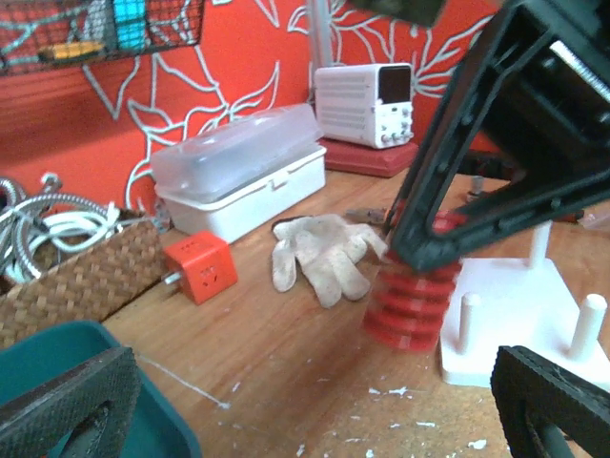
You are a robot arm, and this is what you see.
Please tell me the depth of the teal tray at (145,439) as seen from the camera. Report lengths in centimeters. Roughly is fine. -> 29 cm.
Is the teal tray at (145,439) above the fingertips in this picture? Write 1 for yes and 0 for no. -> 0.
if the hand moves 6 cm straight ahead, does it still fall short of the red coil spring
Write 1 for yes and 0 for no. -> 0
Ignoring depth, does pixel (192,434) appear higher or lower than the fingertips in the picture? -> Lower.
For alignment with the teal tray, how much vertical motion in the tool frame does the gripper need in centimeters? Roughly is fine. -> Down 20 cm.
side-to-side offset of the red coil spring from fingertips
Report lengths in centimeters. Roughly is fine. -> Right 3 cm.
